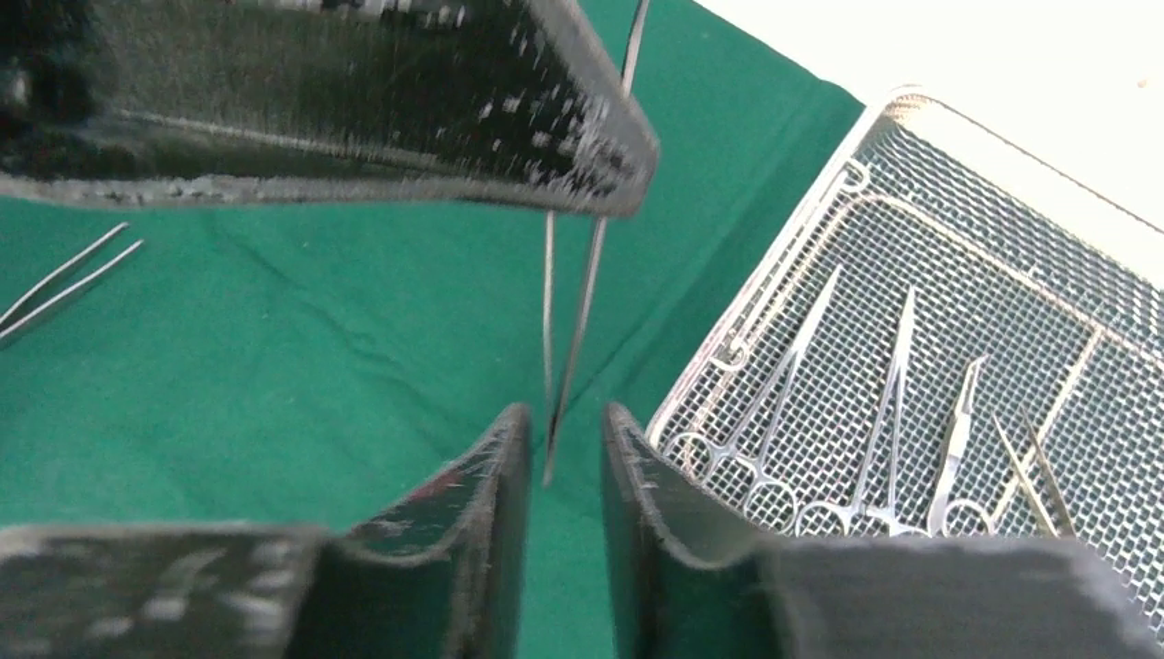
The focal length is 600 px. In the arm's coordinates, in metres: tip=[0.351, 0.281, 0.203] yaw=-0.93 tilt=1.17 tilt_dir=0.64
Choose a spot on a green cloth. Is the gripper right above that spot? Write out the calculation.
Green cloth: at (301, 350)
Where the gripper would land: (574, 469)
Gap right in the picture ≈ -0.157 m
Gap up in the picture ≈ 0.066 m
Picture right, in the arm's axes = (cos(yaw), sin(yaw)) = (cos(-0.93), sin(-0.93)) = (0.598, -0.802)
Picture up, in the arm's axes = (-sin(yaw), cos(yaw)) = (0.802, 0.598)
Move = gap right * picture right + gap up * picture up = -0.157 * (0.598, -0.802) + 0.066 * (0.802, 0.598) = (-0.041, 0.165) m
Target = tip + move = (0.351, 0.281) + (-0.041, 0.165) = (0.310, 0.446) m
Distance to move = sqrt((-0.041)^2 + 0.165^2) = 0.170 m
Lined up (within 0.02 m)? 0.170 >= 0.02, so no
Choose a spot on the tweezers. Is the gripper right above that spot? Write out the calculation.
Tweezers: at (30, 312)
Where the gripper would land: (574, 469)
Gap right in the picture ≈ -0.320 m
Gap up in the picture ≈ 0.089 m
Picture right, in the arm's axes = (cos(yaw), sin(yaw)) = (cos(-0.93), sin(-0.93)) = (0.598, -0.802)
Picture up, in the arm's axes = (-sin(yaw), cos(yaw)) = (0.802, 0.598)
Move = gap right * picture right + gap up * picture up = -0.320 * (0.598, -0.802) + 0.089 * (0.802, 0.598) = (-0.120, 0.310) m
Target = tip + move = (0.351, 0.281) + (-0.120, 0.310) = (0.231, 0.591) m
Distance to move = sqrt((-0.120)^2 + 0.310^2) = 0.332 m
Lined up (within 0.02 m)? 0.332 >= 0.02, so no
